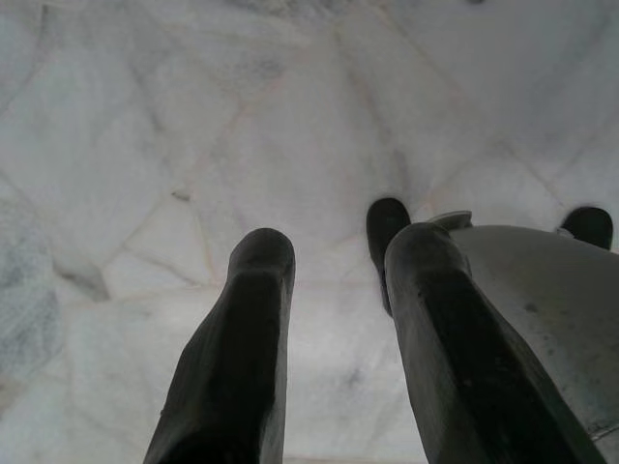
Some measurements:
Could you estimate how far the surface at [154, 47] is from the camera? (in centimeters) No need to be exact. That's 58 centimeters.
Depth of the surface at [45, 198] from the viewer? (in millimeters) Estimated at 626 millimeters.
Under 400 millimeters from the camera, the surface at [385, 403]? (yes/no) No
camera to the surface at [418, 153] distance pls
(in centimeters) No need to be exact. The camera is 55 centimeters from the surface at [418, 153].
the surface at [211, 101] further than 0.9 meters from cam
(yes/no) No
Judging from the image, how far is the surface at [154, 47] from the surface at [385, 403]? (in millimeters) I get 639 millimeters.
